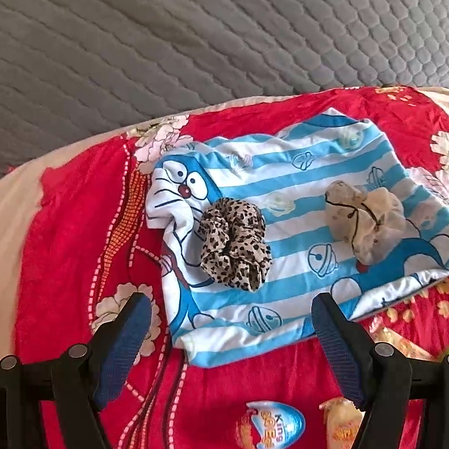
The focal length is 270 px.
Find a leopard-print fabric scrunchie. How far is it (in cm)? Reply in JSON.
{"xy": [234, 248], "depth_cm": 26.7}
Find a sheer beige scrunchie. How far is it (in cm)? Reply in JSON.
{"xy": [364, 222], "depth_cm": 25.1}
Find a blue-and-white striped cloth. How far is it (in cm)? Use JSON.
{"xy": [281, 207], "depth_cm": 32.1}
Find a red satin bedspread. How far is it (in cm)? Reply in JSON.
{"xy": [67, 233], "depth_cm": 31.3}
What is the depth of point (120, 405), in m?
0.206
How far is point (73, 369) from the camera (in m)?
0.062
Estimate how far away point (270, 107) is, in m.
0.429
